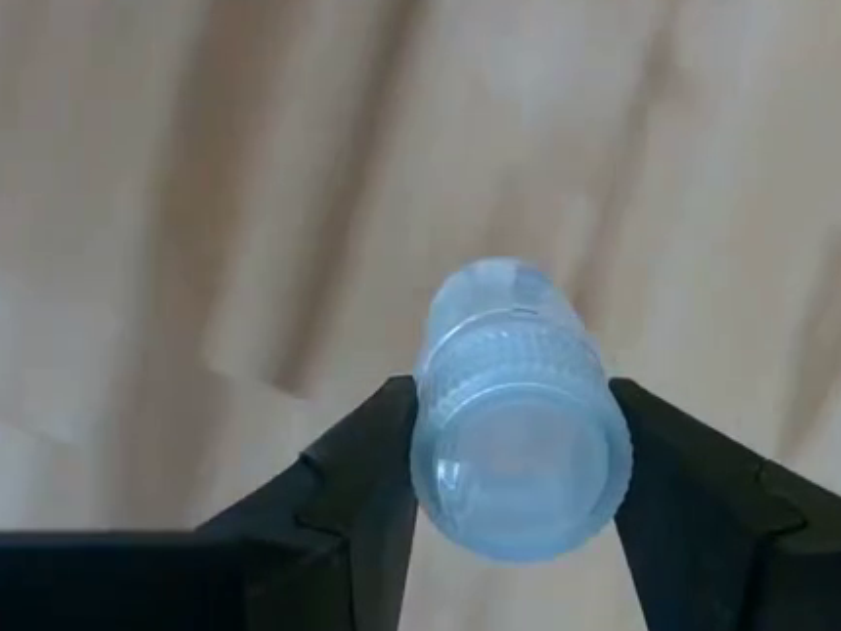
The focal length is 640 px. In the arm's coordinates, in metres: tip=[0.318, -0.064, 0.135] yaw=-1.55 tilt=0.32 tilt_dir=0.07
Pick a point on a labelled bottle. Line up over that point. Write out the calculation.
Labelled bottle: pixel (523, 454)
Where the gripper would land: (522, 410)
Error right in the image ≈ -0.001 m
Error up in the image ≈ -0.002 m
Image right, in the arm's axes = (cos(yaw), sin(yaw)) = (cos(-1.55), sin(-1.55)) = (0.021, -1.000)
Image up, in the arm's axes = (-sin(yaw), cos(yaw)) = (1.000, 0.021)
Move = error right · image right + error up · image up = -0.001 · (0.021, -1.000) + (-0.002) · (1.000, 0.021) = (-0.002, 0.001) m
Target = tip + move = (0.318, -0.064) + (-0.002, 0.001) = (0.316, -0.063) m
Length of the move = √((-0.002)² + 0.001²) = 0.002 m
Lined up before the move (within 0.02 m)? 0.002 < 0.02, so yes
